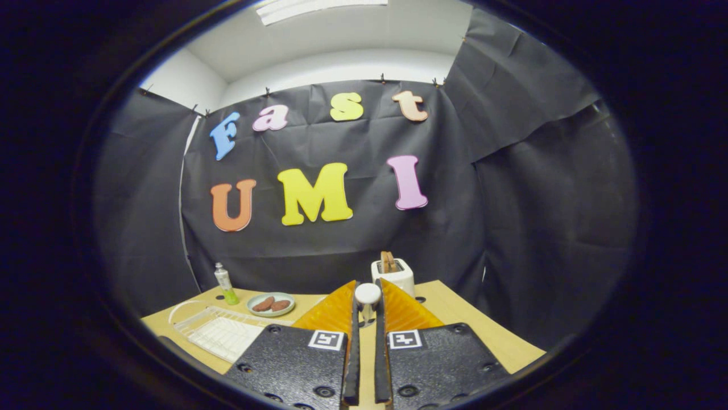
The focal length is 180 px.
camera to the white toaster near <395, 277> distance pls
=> 490 millimeters
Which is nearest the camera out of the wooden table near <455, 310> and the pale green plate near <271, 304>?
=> the wooden table
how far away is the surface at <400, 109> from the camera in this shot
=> 925 millimeters
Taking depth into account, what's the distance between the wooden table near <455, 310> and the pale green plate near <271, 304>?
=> 666 millimeters
